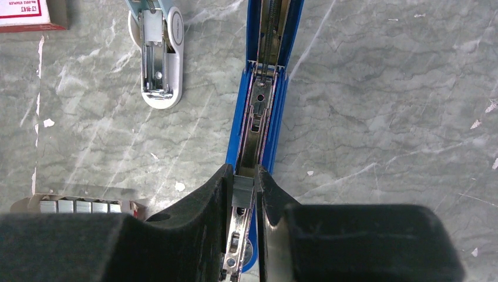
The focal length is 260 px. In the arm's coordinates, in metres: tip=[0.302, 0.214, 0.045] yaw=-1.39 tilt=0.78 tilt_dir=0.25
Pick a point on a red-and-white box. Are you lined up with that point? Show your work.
Red-and-white box: pixel (29, 13)
Where the gripper would land if lowered straight down: (245, 168)
Gap right in the image ≈ -0.145 m
Gap up in the image ≈ 0.101 m
Image right, in the arm's axes = (cos(yaw), sin(yaw)) = (cos(-1.39), sin(-1.39)) = (0.180, -0.984)
Image up, in the arm's axes = (-sin(yaw), cos(yaw)) = (0.984, 0.180)
Move = gap right × image right + gap up × image up = -0.145 × (0.180, -0.984) + 0.101 × (0.984, 0.180) = (0.073, 0.161) m
New position = tip + move = (0.302, 0.214) + (0.073, 0.161) = (0.375, 0.375) m
Distance to move = √(0.073² + 0.161²) = 0.177 m
Lined up (within 0.02 m)? 0.177 ≥ 0.02, so no
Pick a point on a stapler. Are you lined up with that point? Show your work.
Stapler: pixel (261, 100)
Where the gripper would land if lowered straight down: (245, 168)
Gap right in the image ≈ 0.010 m
Gap up in the image ≈ 0.042 m
Image right, in the arm's axes = (cos(yaw), sin(yaw)) = (cos(-1.39), sin(-1.39)) = (0.180, -0.984)
Image up, in the arm's axes = (-sin(yaw), cos(yaw)) = (0.984, 0.180)
Move = gap right × image right + gap up × image up = 0.010 × (0.180, -0.984) + 0.042 × (0.984, 0.180) = (0.043, -0.002) m
New position = tip + move = (0.302, 0.214) + (0.043, -0.002) = (0.345, 0.212) m
Distance to move = √(0.043² + (-0.002)²) = 0.043 m
Lined up (within 0.02 m)? 0.043 ≥ 0.02, so no
